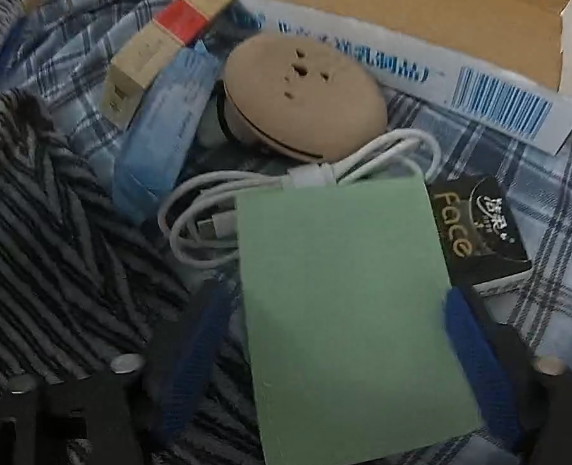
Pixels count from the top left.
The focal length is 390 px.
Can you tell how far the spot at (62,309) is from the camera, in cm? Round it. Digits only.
13
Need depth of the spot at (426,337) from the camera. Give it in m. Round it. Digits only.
0.11
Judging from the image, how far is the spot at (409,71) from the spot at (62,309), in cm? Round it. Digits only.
20
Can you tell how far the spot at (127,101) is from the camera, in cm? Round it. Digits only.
17
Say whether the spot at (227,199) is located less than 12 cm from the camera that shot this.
No.
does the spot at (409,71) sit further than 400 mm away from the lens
No.
